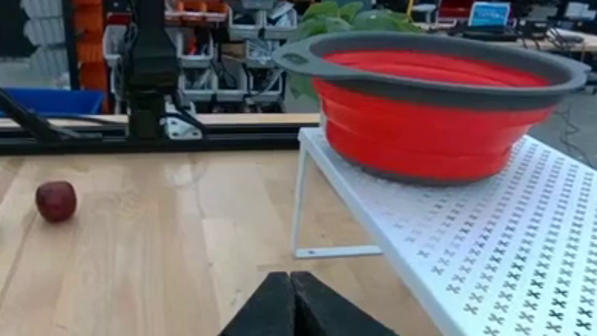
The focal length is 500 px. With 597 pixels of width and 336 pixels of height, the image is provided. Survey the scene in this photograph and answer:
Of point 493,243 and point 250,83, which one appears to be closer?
point 493,243

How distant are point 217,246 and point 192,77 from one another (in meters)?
1.98

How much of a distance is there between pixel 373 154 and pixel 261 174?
36.0cm

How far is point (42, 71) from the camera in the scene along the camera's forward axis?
2.70 metres

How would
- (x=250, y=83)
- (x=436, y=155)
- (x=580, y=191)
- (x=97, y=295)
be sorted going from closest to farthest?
(x=436, y=155), (x=580, y=191), (x=97, y=295), (x=250, y=83)

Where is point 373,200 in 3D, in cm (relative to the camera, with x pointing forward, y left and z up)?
(34.1, -4.9, -2.2)

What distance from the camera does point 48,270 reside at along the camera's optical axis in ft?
1.46

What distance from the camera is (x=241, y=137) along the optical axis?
0.79 metres

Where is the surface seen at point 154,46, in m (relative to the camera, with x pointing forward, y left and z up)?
(0.694, 0.206, 0.171)

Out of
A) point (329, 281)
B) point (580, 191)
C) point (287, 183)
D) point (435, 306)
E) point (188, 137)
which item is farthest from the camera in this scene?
point (188, 137)

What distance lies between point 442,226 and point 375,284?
186mm

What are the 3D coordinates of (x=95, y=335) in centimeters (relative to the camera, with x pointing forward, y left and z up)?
(37.6, 16.5, -13.6)

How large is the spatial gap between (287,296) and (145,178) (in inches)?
23.67

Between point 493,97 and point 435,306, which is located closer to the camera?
point 435,306

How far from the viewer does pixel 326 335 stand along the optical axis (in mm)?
73

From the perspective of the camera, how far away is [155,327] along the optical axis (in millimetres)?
394

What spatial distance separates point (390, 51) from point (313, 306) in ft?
1.38

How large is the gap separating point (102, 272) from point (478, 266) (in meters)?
0.34

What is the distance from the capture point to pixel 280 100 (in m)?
2.47

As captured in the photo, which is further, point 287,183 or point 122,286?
point 287,183

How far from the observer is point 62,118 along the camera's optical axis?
0.83 meters

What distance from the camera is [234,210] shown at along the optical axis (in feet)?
1.95

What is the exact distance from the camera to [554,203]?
0.36 metres
